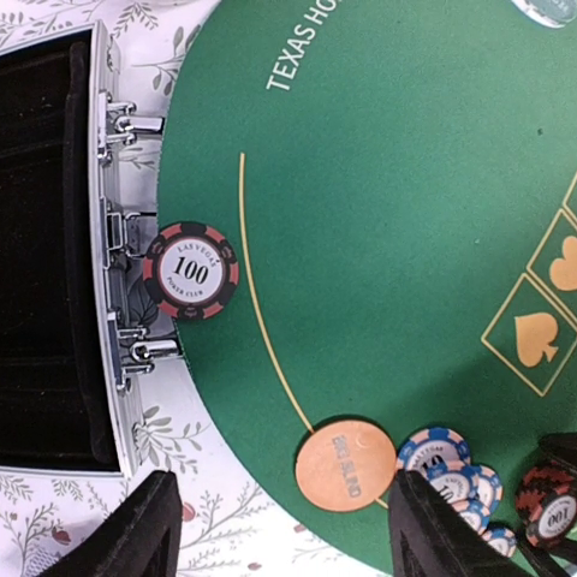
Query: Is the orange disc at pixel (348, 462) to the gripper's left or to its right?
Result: right
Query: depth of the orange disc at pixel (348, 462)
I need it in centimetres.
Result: 17.9 centimeters
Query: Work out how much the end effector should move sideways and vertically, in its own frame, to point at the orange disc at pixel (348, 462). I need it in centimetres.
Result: right: 2.9 centimeters, down: 6.6 centimeters
